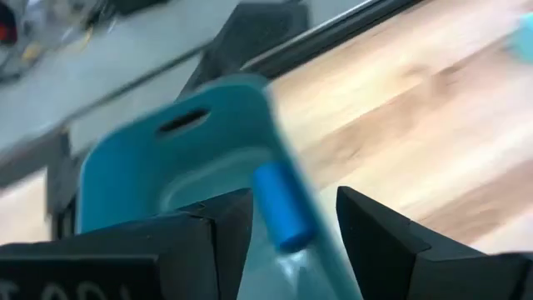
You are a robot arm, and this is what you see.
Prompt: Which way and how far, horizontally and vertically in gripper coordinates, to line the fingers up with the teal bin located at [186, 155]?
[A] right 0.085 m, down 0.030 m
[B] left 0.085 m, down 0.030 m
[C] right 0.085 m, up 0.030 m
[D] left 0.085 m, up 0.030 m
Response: [B]

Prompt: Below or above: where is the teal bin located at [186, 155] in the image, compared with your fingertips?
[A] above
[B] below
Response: [A]

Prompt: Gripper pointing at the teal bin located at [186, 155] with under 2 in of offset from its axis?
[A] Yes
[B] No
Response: [B]

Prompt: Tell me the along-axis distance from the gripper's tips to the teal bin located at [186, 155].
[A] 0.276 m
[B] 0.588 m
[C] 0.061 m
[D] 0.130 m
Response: [D]

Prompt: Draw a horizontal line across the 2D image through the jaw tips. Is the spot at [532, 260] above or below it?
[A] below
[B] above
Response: [A]

